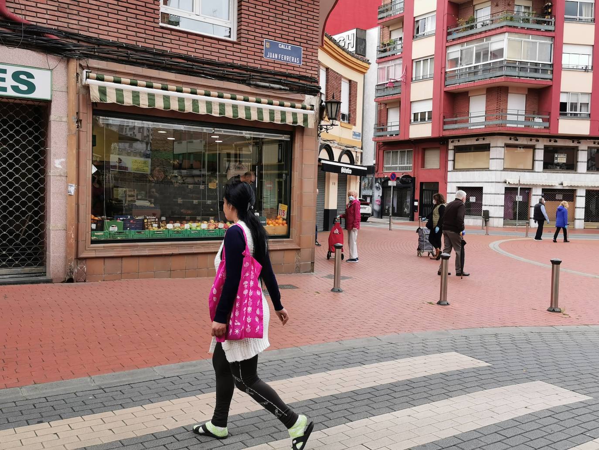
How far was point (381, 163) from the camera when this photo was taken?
43938 millimetres

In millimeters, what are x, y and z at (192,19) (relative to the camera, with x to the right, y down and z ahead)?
(-2055, -3959, 10461)

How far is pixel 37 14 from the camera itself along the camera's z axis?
858 cm

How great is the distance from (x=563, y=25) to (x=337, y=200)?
21.2 meters

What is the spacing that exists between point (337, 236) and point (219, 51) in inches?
217

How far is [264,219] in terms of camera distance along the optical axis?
11.8 m

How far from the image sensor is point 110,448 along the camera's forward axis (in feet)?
11.8

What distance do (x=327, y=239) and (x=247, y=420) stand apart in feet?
54.8

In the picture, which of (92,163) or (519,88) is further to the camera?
(519,88)

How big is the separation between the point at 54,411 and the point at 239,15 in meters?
8.73

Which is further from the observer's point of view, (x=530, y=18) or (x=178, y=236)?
(x=530, y=18)

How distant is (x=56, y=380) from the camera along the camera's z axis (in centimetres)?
487

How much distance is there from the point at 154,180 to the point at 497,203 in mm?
29457

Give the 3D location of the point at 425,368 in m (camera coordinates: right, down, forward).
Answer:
(1.31, 1.49, 5.64)

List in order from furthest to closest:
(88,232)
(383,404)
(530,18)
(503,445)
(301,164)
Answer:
(530,18), (301,164), (88,232), (383,404), (503,445)

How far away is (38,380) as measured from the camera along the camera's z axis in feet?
15.9

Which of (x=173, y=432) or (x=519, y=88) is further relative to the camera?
(x=519, y=88)

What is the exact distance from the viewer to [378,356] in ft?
20.0

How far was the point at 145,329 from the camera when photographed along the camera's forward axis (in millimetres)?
6684

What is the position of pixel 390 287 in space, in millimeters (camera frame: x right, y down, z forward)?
(1778, 1222, 10562)

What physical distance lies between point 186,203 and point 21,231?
3.02 m

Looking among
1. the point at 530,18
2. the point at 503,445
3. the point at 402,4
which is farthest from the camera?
the point at 402,4

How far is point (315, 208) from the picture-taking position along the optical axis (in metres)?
11.8
